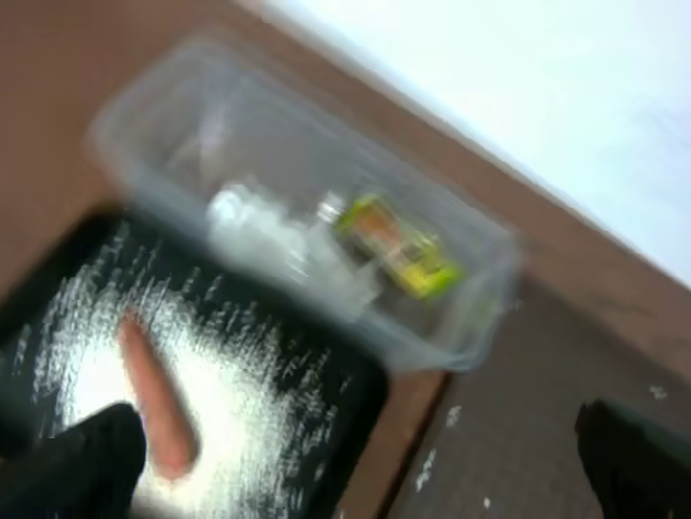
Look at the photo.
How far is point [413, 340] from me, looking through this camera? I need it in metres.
Approximately 0.33 metres.
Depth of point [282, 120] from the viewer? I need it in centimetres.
Roughly 41 centimetres from the viewpoint.
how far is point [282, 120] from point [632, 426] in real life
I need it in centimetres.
It's about 38 centimetres.
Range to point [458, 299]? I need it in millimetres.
Around 428 millimetres.
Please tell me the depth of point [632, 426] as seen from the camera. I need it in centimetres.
It's 8 centimetres away.
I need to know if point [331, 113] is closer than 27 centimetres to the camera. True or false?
false
